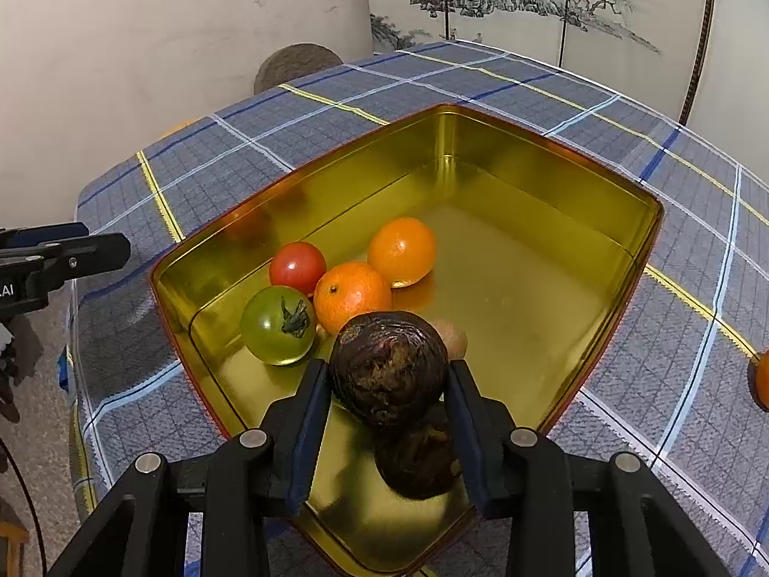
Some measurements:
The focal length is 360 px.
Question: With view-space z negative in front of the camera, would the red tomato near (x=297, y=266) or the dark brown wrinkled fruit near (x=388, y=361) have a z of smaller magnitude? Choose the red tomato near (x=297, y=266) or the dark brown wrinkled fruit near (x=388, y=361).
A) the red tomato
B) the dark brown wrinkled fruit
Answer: B)

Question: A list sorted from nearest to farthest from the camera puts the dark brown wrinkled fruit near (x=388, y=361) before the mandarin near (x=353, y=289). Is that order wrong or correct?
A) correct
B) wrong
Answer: A)

